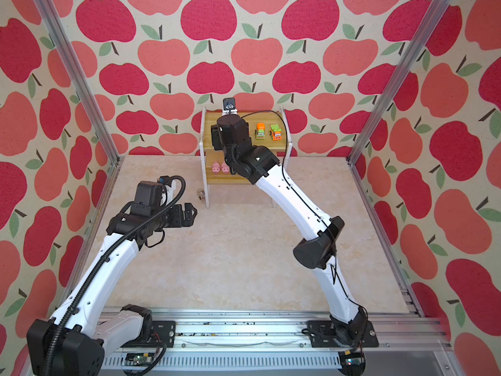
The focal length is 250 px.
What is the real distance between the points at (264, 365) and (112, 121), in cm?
107.9
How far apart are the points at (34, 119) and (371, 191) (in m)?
1.314
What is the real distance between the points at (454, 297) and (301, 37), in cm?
93.8
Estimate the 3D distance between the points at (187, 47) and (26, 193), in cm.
69.5
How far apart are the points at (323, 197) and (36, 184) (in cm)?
105.9
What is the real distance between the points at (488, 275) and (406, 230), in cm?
30.1
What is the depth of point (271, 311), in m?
0.813
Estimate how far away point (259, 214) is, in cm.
104.0
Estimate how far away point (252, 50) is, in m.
0.899
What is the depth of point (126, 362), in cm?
73.9
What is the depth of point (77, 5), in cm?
77.7
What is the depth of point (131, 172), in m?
1.195
